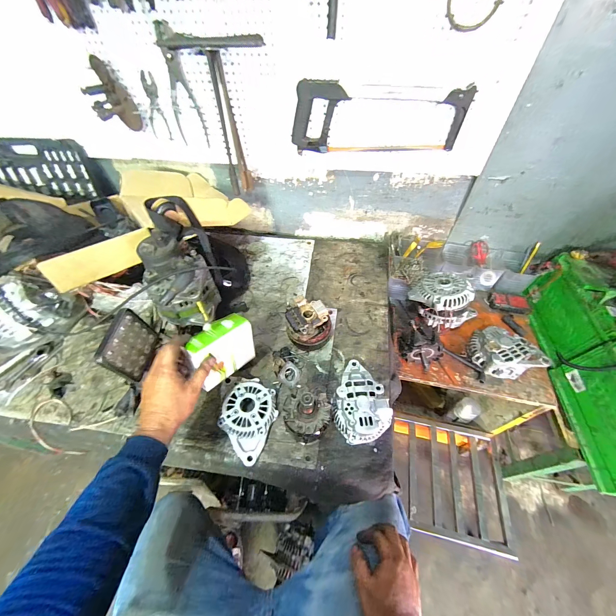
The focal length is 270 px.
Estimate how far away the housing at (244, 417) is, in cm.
56.3
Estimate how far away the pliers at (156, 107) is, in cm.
69.3
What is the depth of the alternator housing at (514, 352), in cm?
70.9
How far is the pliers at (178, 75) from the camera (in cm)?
64.4
